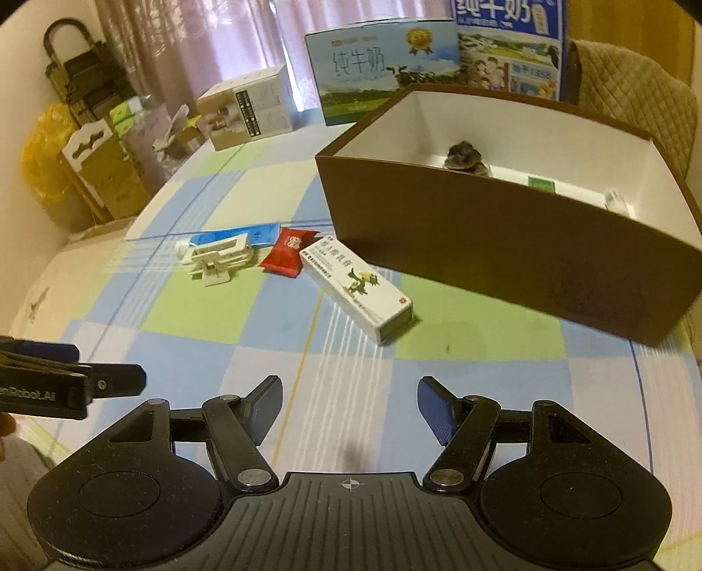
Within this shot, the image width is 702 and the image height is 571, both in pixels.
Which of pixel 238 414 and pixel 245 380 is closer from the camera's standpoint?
pixel 238 414

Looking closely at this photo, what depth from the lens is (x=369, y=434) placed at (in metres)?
0.224

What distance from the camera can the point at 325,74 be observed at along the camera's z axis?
1.643 ft

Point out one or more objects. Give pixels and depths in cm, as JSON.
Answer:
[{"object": "carton", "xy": [357, 287], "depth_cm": 28.0}]

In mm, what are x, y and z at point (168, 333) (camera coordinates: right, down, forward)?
(-200, 32, 323)

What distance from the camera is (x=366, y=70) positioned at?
491 millimetres

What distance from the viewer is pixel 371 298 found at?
0.883ft

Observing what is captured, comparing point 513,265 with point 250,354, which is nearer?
point 513,265

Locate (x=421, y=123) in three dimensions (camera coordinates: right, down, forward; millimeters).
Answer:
(103, -258, 412)

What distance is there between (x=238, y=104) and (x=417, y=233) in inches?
20.43

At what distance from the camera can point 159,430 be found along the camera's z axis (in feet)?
0.222

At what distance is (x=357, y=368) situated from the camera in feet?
0.854

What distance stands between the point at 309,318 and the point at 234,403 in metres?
0.211

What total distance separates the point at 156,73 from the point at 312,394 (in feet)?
6.475

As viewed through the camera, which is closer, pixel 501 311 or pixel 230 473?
pixel 230 473

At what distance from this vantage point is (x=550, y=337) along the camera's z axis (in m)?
0.241

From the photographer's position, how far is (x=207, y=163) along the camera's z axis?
0.593m

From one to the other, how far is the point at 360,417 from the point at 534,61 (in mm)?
631
